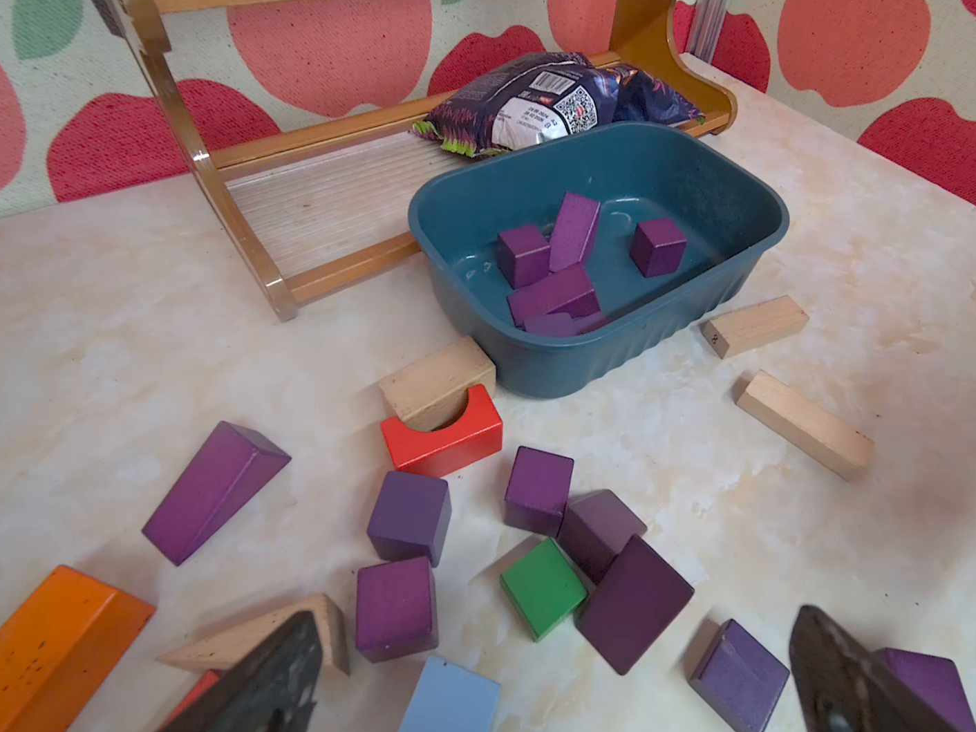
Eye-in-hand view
**Question:** Estimate the width of the green block @ column 545, row 594: is it below 68mm? (Y/N)
**Answer:** Y.

**Question:** Tell me whether the light-blue block @ column 446, row 716 needs to go down or up in the image to reach the green block @ column 545, row 594.
**Answer:** up

**Question:** I need the image direction: is the red arch block @ column 443, row 437 up or down from the green block @ column 545, row 594 in this shot?
**Answer:** up

